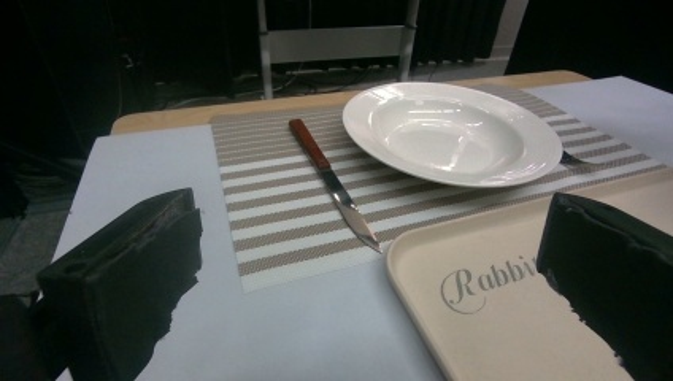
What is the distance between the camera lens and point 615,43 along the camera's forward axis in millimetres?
1046

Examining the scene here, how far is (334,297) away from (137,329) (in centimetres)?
16.8

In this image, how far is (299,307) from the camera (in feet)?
0.715

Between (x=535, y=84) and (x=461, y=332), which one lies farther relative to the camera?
(x=535, y=84)

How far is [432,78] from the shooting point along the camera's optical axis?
231.5 centimetres

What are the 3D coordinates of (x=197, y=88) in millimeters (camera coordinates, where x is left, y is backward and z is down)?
(711, -1756, -527)

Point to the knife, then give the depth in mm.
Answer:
[330, 180], 316 mm

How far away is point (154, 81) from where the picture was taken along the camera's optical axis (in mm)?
1867

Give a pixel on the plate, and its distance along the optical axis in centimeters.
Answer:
[453, 132], 39.3 centimeters

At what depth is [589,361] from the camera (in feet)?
0.641

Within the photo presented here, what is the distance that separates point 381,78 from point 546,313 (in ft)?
7.147

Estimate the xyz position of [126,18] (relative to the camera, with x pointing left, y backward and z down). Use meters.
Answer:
(0.996, -1.617, -0.818)

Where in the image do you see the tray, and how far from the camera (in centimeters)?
(491,316), 21.5 centimeters

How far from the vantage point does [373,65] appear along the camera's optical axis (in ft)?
7.743

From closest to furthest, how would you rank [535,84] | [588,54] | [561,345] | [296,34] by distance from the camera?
[561,345] → [535,84] → [588,54] → [296,34]

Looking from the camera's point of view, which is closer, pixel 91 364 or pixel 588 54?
pixel 91 364

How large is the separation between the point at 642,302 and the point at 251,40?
2241 millimetres

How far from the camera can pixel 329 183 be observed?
31.3 centimetres

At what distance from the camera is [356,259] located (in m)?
0.250

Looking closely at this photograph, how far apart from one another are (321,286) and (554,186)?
0.825 ft
